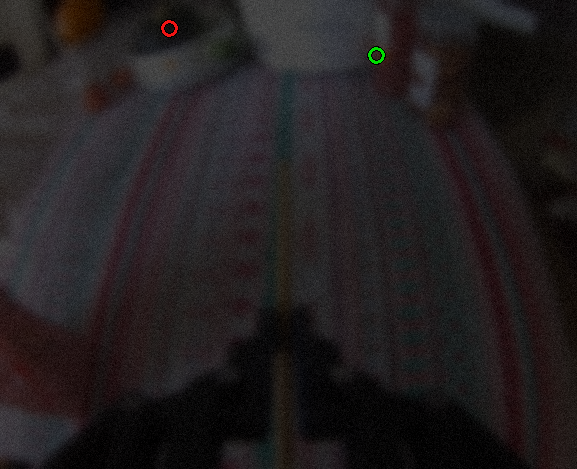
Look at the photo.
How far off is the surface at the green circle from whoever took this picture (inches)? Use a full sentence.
The surface at the green circle is at a depth of 11.3 inches.
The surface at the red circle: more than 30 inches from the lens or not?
No
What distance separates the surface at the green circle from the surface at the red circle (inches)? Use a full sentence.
A string stretched from the surface at the green circle to the surface at the red circle would measure 10.5 inches.
